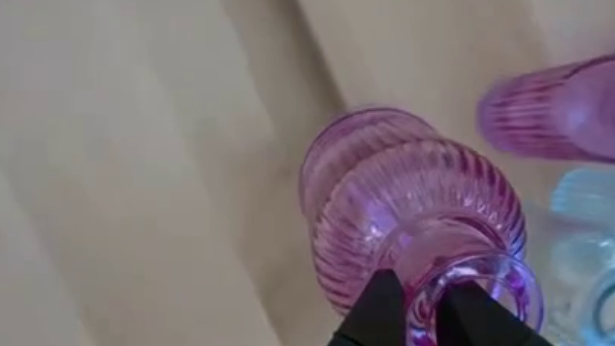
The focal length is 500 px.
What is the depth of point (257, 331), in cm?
29.4
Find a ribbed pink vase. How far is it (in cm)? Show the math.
Pixel: (597, 110)
Edges: (582, 63), (582, 159)
Size in pixels = 159 - 63 = 96 px
Physical size: about 4.0 cm
Distance = focal length * physical size / size in pixels = 500 * 4.0 / 96 = 20.8 cm
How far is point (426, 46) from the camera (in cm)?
24.9
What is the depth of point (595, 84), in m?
0.199
